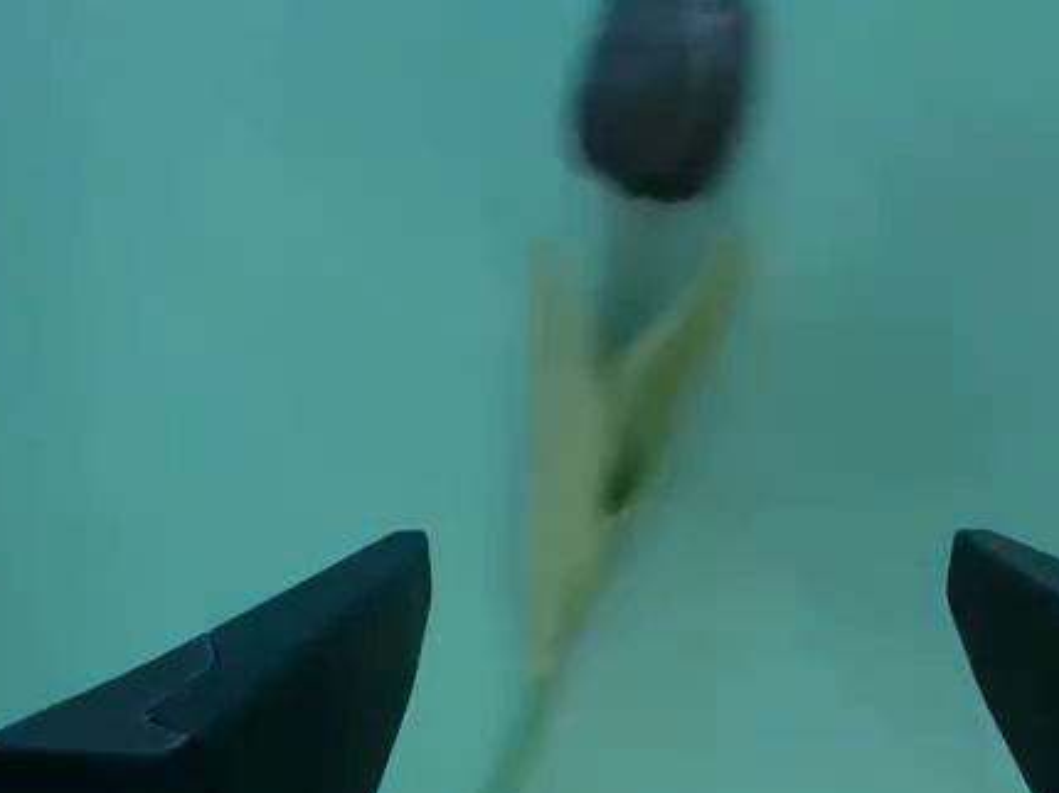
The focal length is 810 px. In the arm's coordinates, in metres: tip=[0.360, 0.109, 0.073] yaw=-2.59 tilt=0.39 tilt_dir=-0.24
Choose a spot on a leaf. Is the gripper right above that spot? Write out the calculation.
Leaf: at (616, 422)
Spot straight below the gripper: (775, 496)
Offset right in the picture ≈ -0.033 m
Offset up in the picture ≈ 0.017 m
Picture right, in the arm's axes = (cos(yaw), sin(yaw)) = (cos(-2.59), sin(-2.59)) = (-0.852, -0.524)
Picture up, in the arm's axes = (-sin(yaw), cos(yaw)) = (0.524, -0.852)
Move = offset right · picture right + offset up · picture up = -0.033 · (-0.852, -0.524) + 0.017 · (0.524, -0.852) = (0.037, 0.003) m
Goal = tip + move = (0.360, 0.109) + (0.037, 0.003) = (0.397, 0.112) m
Distance to move = √(0.037² + 0.003²) = 0.037 m
Lined up (within 0.02 m)? 0.037 ≥ 0.02, so no
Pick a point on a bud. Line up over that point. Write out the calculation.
Bud: at (663, 92)
Spot straight below the gripper: (775, 496)
Offset right in the picture ≈ -0.019 m
Offset up in the picture ≈ 0.080 m
Picture right, in the arm's axes = (cos(yaw), sin(yaw)) = (cos(-2.59), sin(-2.59)) = (-0.852, -0.524)
Picture up, in the arm's axes = (-sin(yaw), cos(yaw)) = (0.524, -0.852)
Move = offset right · picture right + offset up · picture up = -0.019 · (-0.852, -0.524) + 0.080 · (0.524, -0.852) = (0.058, -0.058) m
Goal = tip + move = (0.360, 0.109) + (0.058, -0.058) = (0.418, 0.051) m
Distance to move = √(0.058² + (-0.058)²) = 0.082 m
Lined up already (within 0.02 m)? 0.082 ≥ 0.02, so no
